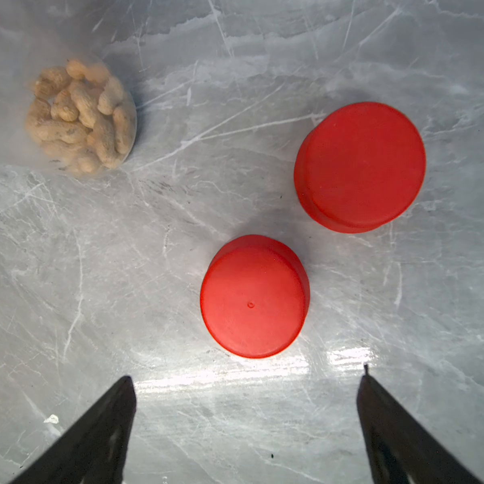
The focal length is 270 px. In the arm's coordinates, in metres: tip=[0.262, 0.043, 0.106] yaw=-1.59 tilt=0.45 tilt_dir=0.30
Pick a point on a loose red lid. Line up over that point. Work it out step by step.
Loose red lid: pixel (255, 297)
Going straight down, the gripper lands at: (264, 322)
Offset right in the picture ≈ -0.006 m
Offset up in the picture ≈ 0.014 m
Picture right, in the arm's axes = (cos(yaw), sin(yaw)) = (cos(-1.59), sin(-1.59)) = (-0.019, -1.000)
Picture up, in the arm's axes = (-sin(yaw), cos(yaw)) = (1.000, -0.019)
Move = offset right · picture right + offset up · picture up = -0.006 · (-0.019, -1.000) + 0.014 · (1.000, -0.019) = (0.014, 0.006) m
New position = tip + move = (0.262, 0.043) + (0.014, 0.006) = (0.276, 0.049) m
Distance to move = √(0.014² + 0.006²) = 0.015 m
Lined up before the move (within 0.02 m)? 0.015 < 0.02, so yes
